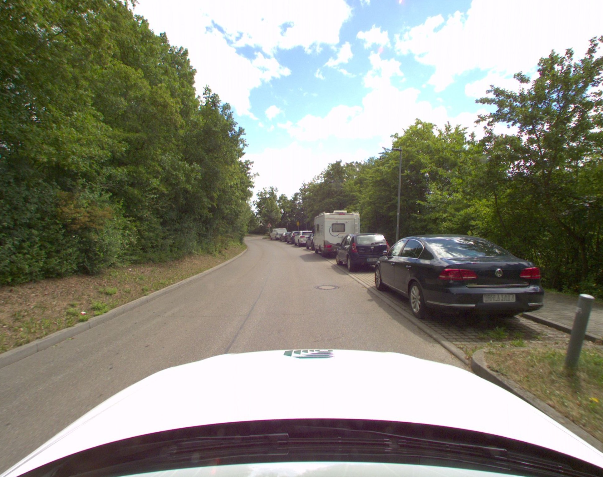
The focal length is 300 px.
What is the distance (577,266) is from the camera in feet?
27.9

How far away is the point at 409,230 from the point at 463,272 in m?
15.2

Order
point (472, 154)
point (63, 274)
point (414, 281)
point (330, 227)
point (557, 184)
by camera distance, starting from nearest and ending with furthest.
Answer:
point (414, 281)
point (63, 274)
point (557, 184)
point (472, 154)
point (330, 227)

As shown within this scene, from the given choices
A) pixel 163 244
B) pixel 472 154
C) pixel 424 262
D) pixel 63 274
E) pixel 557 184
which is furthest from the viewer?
pixel 163 244

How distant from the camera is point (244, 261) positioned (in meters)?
18.6

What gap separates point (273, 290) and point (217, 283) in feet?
8.28

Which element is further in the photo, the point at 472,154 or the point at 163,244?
the point at 163,244

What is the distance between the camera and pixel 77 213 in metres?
6.59

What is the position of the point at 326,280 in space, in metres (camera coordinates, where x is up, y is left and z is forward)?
(-1.40, -0.86, 10.24)

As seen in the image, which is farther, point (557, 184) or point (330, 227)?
point (330, 227)

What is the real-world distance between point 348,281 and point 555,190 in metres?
6.52

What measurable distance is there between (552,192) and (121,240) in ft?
40.8

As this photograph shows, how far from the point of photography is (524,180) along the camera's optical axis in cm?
875

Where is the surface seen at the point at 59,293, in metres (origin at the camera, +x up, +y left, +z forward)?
(-1.06, 4.78, 6.04)

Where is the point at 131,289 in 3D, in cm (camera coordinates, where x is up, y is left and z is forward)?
(-123, 416, 747)

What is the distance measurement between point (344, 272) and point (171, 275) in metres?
6.46

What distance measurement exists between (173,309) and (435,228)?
1374cm

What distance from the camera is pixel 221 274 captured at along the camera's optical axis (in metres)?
12.3

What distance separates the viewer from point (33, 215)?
5.77 metres

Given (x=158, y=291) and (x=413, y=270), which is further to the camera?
(x=158, y=291)

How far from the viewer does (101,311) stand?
18.7 ft

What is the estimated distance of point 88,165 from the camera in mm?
6546

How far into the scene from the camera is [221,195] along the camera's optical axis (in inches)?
722
